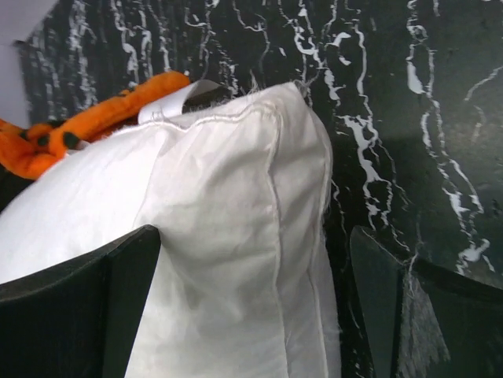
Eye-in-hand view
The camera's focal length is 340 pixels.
| the pillow near (204, 173) lateral position vs fingertips | 2 centimetres left |
| the pillow near (204, 173) depth from viewpoint | 14 centimetres |
